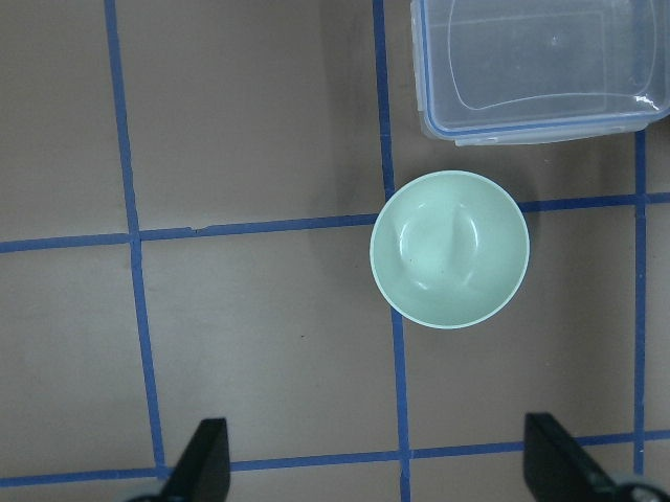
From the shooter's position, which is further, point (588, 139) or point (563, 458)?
point (588, 139)

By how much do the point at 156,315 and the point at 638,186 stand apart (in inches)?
18.83

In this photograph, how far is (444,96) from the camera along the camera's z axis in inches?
15.44

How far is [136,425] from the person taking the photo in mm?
486

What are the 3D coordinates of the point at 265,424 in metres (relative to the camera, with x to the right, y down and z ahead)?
(-0.072, 0.173, 0.487)

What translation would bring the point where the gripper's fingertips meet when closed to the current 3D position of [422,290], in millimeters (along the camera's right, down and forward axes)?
(68, -21, 298)

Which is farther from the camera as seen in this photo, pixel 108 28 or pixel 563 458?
pixel 108 28

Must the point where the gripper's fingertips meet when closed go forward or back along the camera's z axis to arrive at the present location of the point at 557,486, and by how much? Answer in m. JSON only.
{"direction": "back", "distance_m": 0.037}

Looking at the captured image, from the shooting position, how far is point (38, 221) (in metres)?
0.462

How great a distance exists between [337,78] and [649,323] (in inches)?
15.16

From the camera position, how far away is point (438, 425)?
48.8 cm

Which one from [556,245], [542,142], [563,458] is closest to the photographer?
[563,458]

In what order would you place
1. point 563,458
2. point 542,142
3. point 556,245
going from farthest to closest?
point 556,245
point 542,142
point 563,458

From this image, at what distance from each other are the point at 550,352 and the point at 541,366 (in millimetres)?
16

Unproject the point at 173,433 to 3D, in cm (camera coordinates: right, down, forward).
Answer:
(-16.4, 18.3, 48.7)

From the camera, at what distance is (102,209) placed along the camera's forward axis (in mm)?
461

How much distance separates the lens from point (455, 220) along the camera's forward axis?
0.454m

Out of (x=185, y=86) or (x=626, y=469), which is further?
(x=626, y=469)

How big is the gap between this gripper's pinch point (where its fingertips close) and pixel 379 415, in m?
0.345

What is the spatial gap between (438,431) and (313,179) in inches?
11.00

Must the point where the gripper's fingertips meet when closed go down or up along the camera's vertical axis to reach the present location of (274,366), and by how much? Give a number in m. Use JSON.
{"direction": "down", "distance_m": 0.056}

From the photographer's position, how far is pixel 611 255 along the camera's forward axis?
1.540 feet

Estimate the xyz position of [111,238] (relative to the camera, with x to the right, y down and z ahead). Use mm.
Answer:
(-215, -12, 464)

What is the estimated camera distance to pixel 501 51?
0.435 m

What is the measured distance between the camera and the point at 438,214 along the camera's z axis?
454 millimetres

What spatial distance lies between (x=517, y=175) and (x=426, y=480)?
317 mm

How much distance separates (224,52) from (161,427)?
36.8cm
